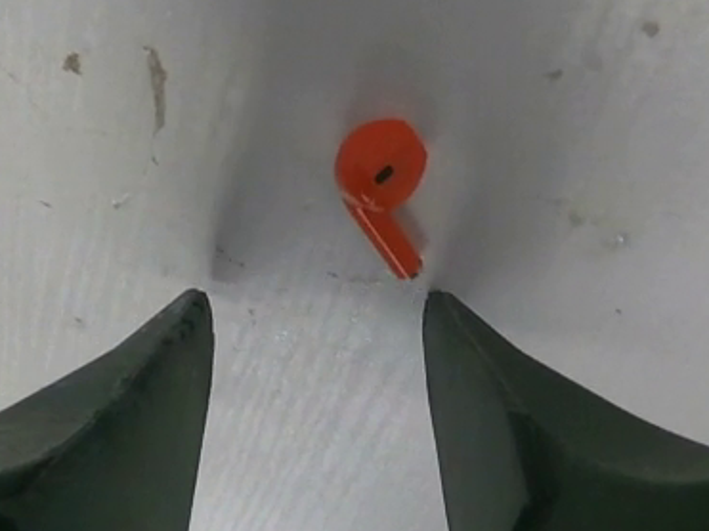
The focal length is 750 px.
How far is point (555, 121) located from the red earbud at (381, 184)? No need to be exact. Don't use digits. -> Thirty-two millimetres
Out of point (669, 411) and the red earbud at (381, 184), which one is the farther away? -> Point (669, 411)
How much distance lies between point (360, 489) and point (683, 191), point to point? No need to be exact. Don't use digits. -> One hundred two millimetres
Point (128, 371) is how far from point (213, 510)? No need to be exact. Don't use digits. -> One hundred ten millimetres
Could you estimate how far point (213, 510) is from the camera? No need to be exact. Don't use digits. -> One hundred ninety-six millimetres
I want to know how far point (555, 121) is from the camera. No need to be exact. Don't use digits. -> One hundred thirty-one millimetres
